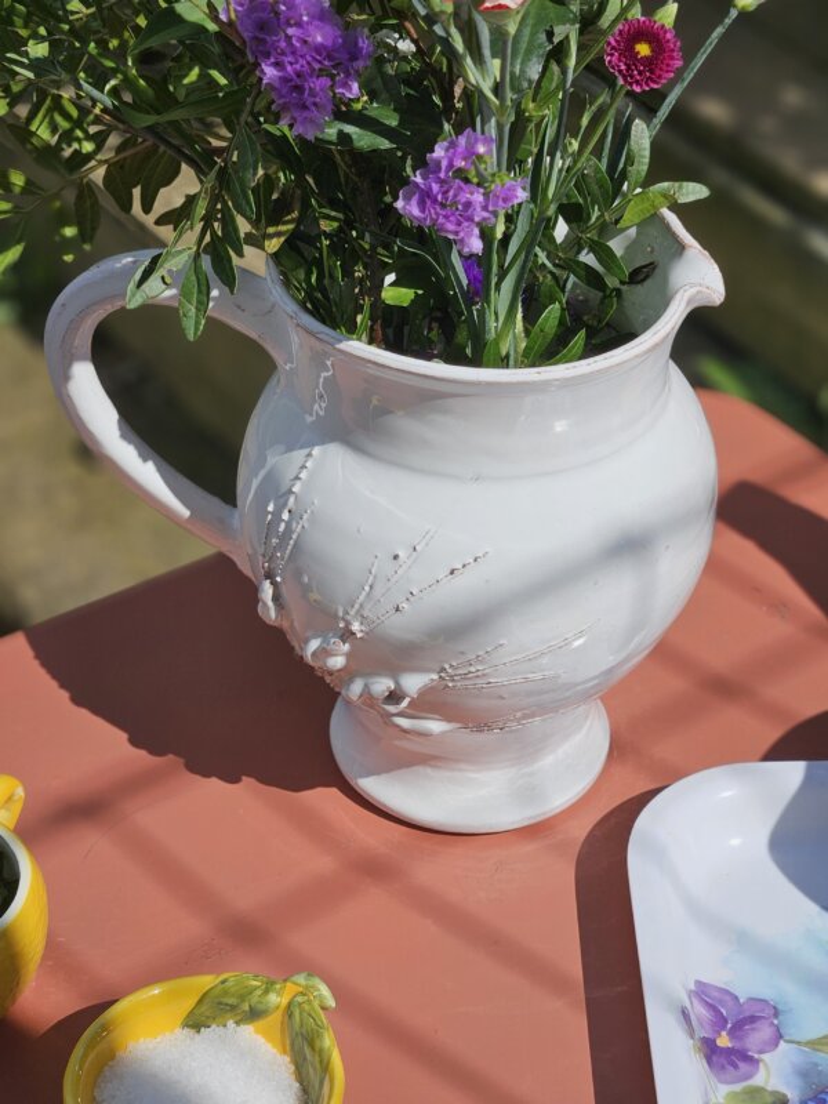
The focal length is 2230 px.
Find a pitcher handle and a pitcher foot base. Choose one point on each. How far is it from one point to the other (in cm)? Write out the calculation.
Pitcher handle: at (108, 418), depth ≈ 70.7 cm
Pitcher foot base: at (472, 767), depth ≈ 73.6 cm
Offset across the image ≈ 16.2 cm
Depth offset = 73.6 − 70.7 = 2.9 cm
Distance = √(offset across the image² + depth offset²) = √(16.2² + 2.9²) = 16.5 cm
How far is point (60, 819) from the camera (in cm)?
75.0
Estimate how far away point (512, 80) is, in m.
0.58
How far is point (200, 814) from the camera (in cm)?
75.6
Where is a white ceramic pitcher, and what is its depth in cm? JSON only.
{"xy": [449, 530], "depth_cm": 63.9}
